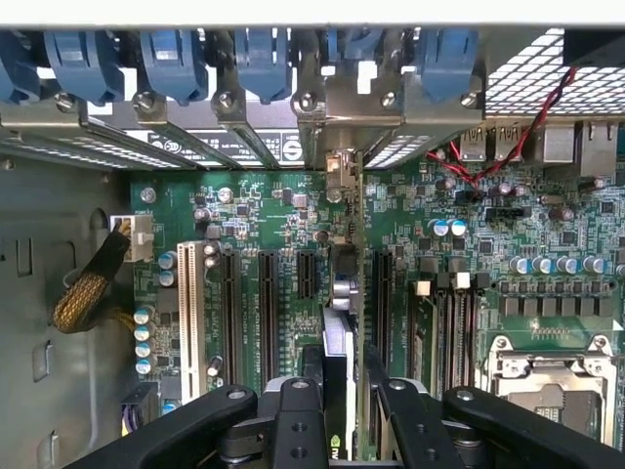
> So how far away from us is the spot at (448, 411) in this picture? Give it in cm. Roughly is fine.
11
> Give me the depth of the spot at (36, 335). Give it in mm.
148
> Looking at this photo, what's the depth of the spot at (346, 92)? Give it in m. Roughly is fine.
0.10
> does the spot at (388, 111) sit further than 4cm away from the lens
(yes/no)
yes
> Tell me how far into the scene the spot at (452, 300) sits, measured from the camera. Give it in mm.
205
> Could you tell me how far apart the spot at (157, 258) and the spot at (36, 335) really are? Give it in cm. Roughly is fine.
7
